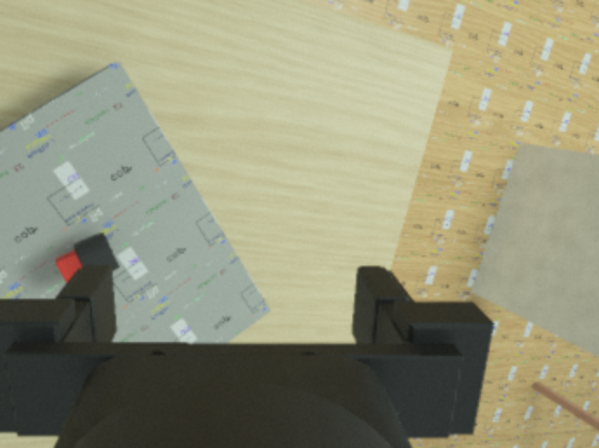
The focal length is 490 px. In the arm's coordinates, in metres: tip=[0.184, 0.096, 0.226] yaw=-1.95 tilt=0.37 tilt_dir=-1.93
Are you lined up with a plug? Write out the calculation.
Plug: pixel (87, 254)
Spot straight below the gripper: (146, 198)
Error right in the picture ≈ -0.038 m
Error up in the picture ≈ -0.025 m
Picture right, in the arm's axes = (cos(yaw), sin(yaw)) = (cos(-1.95), sin(-1.95)) = (-0.370, -0.929)
Picture up, in the arm's axes = (-sin(yaw), cos(yaw)) = (0.929, -0.370)
Move = error right · picture right + error up · picture up = -0.038 · (-0.370, -0.929) + (-0.025) · (0.929, -0.370) = (-0.009, 0.045) m
New position = tip + move = (0.184, 0.096) + (-0.009, 0.045) = (0.175, 0.141) m
Length of the move = √((-0.009)² + 0.045²) = 0.046 m
Lined up (within 0.02 m)? 0.046 ≥ 0.02, so no
